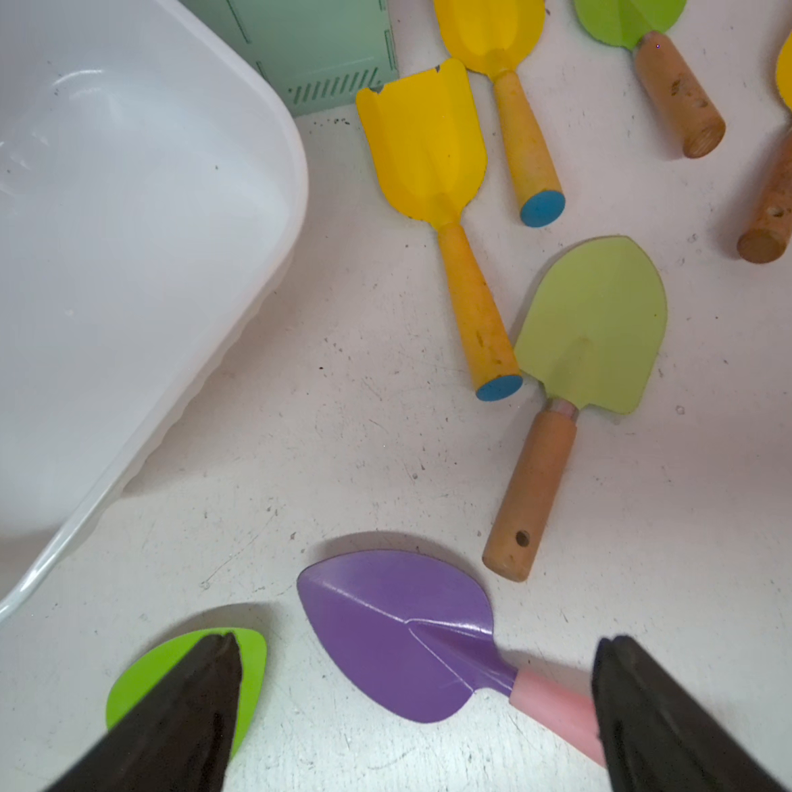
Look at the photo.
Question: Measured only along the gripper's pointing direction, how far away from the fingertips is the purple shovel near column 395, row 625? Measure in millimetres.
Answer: 98 mm

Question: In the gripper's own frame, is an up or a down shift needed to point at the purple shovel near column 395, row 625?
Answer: down

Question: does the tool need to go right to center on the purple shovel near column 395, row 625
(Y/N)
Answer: N

